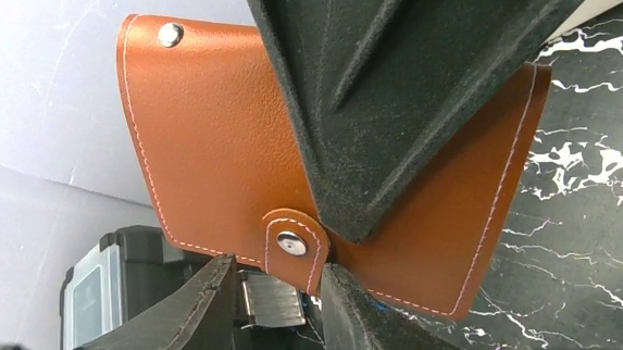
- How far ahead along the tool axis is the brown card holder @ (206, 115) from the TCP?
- 0.016 m
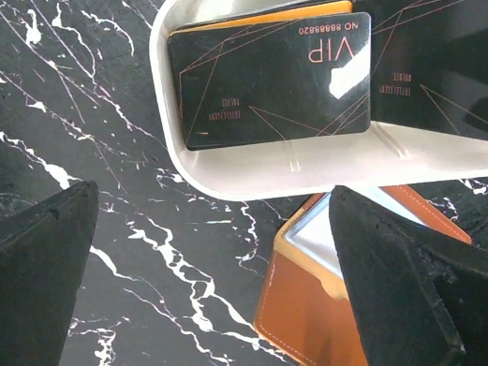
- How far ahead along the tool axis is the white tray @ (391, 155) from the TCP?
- 0.043 m
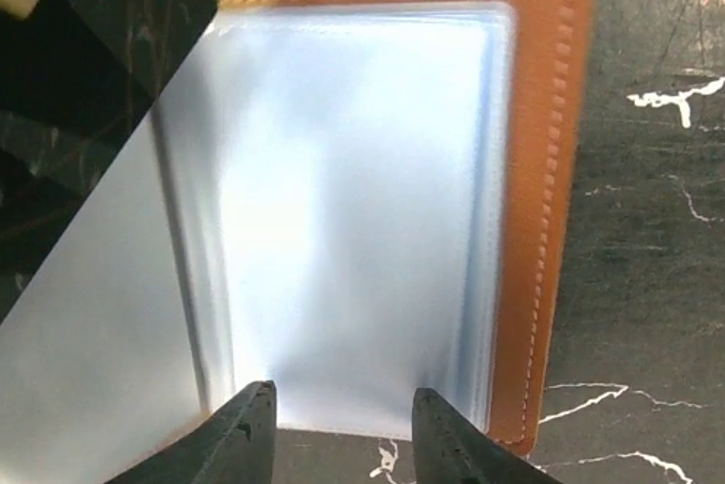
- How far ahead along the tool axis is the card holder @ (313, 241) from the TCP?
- 0.026 m
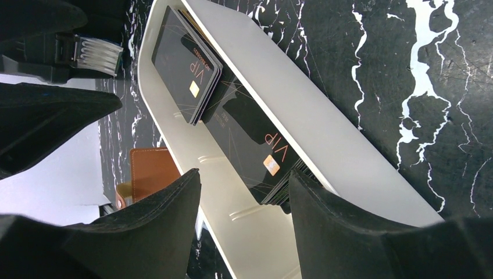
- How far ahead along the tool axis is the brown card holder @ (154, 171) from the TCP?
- 0.092 m
